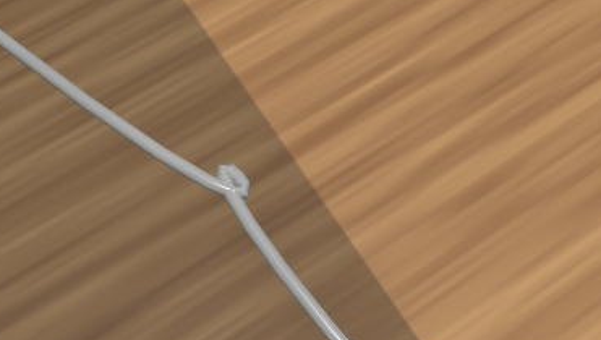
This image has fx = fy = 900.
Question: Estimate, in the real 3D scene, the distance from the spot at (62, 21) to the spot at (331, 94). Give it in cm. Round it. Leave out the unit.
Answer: 7

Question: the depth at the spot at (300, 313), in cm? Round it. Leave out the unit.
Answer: 19

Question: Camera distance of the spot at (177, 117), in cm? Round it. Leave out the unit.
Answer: 20

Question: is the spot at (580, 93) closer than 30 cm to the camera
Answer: yes

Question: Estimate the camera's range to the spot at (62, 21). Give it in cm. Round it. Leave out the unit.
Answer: 21

